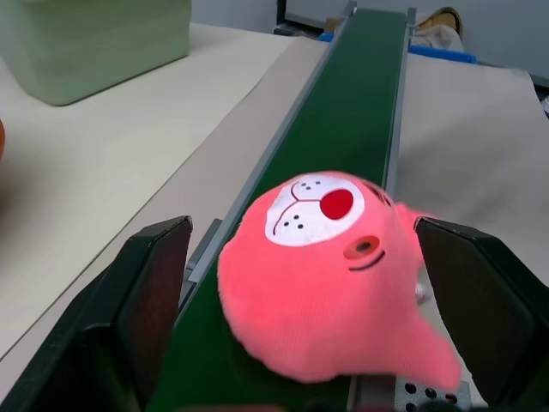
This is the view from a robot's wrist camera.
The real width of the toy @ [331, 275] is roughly 3.3 in.
